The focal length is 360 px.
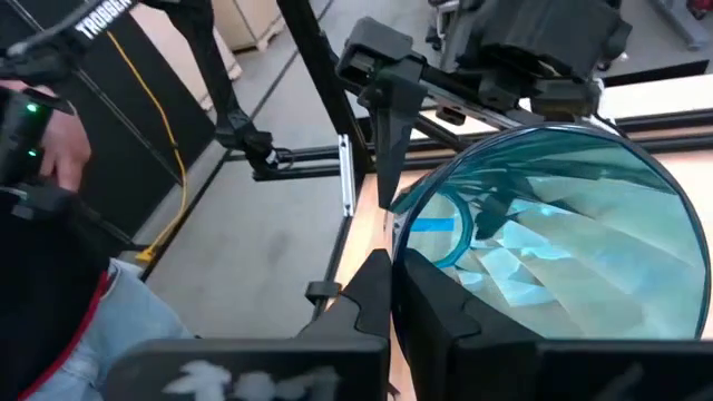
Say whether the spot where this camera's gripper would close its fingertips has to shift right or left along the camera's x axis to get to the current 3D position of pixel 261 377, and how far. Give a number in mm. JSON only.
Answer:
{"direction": "left", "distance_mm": 20}

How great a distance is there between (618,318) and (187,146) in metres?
2.792

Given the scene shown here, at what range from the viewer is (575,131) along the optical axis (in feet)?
0.385

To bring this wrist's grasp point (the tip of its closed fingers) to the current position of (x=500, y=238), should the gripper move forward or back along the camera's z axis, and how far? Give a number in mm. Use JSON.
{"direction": "forward", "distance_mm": 48}

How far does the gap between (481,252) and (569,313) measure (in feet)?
0.131

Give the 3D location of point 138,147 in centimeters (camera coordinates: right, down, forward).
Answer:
(-138.1, -34.7, 225.5)

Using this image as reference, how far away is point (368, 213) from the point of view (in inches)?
26.75

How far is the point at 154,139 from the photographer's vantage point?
2342 mm

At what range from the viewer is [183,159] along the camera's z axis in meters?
2.543

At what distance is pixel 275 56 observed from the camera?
3.608m

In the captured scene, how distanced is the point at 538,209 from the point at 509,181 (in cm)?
1.8

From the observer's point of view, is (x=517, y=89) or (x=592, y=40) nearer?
(x=592, y=40)

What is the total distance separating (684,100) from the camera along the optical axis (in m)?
0.589

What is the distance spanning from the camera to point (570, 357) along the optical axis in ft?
0.113

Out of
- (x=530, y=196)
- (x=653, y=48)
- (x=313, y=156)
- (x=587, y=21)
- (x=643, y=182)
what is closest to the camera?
(x=643, y=182)

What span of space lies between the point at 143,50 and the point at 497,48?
263.0cm

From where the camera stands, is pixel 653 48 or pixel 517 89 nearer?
pixel 517 89

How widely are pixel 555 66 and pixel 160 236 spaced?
2.695m

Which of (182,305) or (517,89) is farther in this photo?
(182,305)

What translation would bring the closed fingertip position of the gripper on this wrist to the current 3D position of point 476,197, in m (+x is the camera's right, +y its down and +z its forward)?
(0.040, -0.021, 0.045)

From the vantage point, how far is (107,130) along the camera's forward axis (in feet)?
6.855

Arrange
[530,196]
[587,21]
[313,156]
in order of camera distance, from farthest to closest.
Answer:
[313,156], [587,21], [530,196]

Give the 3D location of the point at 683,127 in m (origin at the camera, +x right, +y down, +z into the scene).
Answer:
(0.505, -0.117, 0.554)

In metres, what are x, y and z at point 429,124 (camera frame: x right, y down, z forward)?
(0.123, -0.135, 0.618)

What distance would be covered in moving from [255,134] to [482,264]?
66.7 cm

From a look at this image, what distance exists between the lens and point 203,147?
2673 millimetres

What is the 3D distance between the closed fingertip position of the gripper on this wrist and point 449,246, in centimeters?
6.0
